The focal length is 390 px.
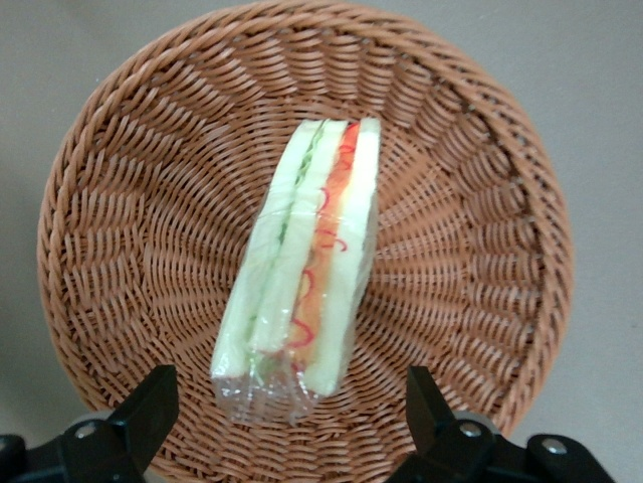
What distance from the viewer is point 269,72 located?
0.22m

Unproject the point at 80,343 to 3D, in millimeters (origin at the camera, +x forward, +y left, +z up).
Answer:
(236, 148, -59)

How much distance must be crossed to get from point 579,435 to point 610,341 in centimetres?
7.3

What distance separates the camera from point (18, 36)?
9.87 inches

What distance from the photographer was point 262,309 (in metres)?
0.15

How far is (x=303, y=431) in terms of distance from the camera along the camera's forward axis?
0.872 ft

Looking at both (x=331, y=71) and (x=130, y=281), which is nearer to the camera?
(x=331, y=71)

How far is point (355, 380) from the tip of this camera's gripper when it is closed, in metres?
0.11

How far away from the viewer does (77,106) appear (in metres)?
0.26

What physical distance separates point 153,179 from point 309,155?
0.371ft

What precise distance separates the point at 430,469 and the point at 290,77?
20.6 cm

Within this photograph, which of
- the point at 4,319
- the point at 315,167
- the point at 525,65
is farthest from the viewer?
the point at 4,319

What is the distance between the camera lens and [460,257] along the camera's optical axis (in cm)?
24.4

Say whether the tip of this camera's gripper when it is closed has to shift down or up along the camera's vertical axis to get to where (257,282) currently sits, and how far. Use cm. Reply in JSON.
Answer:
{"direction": "up", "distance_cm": 3.8}

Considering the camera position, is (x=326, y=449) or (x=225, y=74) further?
(x=326, y=449)

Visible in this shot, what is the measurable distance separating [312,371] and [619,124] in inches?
9.59

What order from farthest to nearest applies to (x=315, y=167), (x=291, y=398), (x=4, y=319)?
(x=4, y=319)
(x=315, y=167)
(x=291, y=398)

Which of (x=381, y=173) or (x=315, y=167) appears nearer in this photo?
(x=315, y=167)

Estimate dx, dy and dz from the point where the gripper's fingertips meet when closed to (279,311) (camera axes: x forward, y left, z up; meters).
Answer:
(-0.016, 0.005, 0.028)

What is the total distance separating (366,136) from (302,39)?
59 millimetres

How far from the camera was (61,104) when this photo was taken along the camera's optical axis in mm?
257

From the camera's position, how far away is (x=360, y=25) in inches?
7.37

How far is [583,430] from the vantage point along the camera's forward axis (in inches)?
10.91

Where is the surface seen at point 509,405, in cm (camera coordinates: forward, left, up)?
(21.2, -10.2, -8.7)

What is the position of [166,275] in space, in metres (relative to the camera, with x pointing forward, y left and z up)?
(0.259, 0.105, -0.019)

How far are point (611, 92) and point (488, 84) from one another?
0.11m

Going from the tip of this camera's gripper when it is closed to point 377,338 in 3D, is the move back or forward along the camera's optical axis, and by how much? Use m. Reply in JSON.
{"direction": "forward", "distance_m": 0.094}
